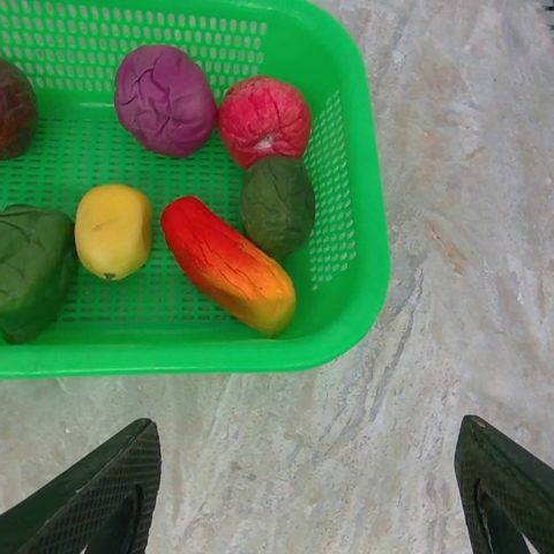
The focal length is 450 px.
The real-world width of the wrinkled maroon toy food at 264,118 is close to 6.9 cm.
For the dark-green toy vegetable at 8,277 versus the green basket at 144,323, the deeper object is the green basket.
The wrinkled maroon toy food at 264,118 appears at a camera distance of 32.2 cm.
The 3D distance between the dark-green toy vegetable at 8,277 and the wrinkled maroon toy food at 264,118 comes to 19.4 cm.
